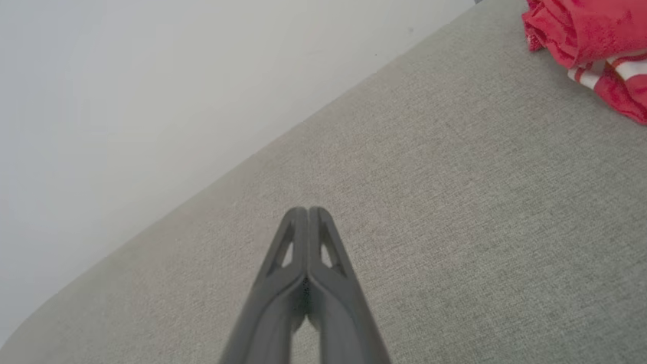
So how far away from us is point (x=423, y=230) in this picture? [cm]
23.0 cm

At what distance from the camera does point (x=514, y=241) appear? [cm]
19.7 cm

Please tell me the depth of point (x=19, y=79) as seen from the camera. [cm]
53.5 cm

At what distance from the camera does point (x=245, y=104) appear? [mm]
614 mm

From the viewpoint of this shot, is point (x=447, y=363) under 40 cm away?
Yep

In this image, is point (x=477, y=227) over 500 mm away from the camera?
Nope

